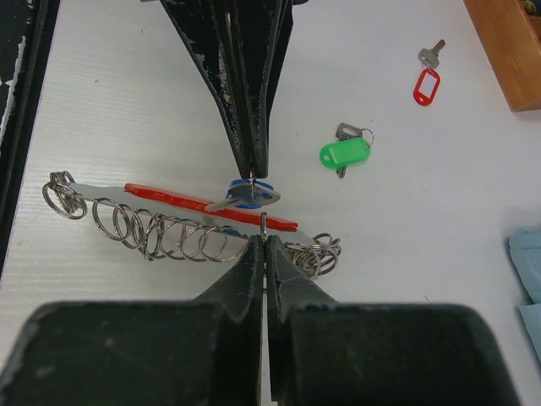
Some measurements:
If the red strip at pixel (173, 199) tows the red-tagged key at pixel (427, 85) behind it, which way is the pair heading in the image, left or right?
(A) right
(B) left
B
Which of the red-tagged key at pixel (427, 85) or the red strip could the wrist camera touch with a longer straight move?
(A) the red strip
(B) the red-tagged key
B
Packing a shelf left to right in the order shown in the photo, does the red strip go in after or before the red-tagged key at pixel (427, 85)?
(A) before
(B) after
A
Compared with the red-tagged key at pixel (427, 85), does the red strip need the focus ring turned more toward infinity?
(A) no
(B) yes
A
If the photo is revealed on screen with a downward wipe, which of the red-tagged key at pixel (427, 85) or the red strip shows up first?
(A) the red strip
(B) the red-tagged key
B
